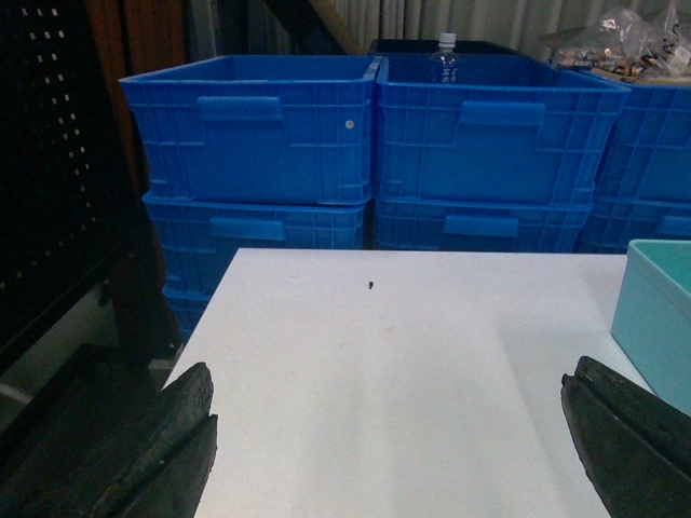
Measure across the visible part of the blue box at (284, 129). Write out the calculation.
Physical span ≈ 30.3 cm
Endpoints: (138, 128), (370, 130)
Apparent span = √((370 - 138)² + (130 - 128)²) = 232 px
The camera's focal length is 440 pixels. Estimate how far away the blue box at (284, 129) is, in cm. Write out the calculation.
Distance from the camera = focal length × physical span / apparent span = 440 × 30.3 / 232 = 57.5 cm
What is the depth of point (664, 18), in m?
0.741
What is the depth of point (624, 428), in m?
0.083
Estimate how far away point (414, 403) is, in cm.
37.2
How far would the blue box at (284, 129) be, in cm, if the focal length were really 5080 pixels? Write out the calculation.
Distance from the camera = focal length × physical span / apparent span = 5080 × 30.3 / 232 = 663.5 cm
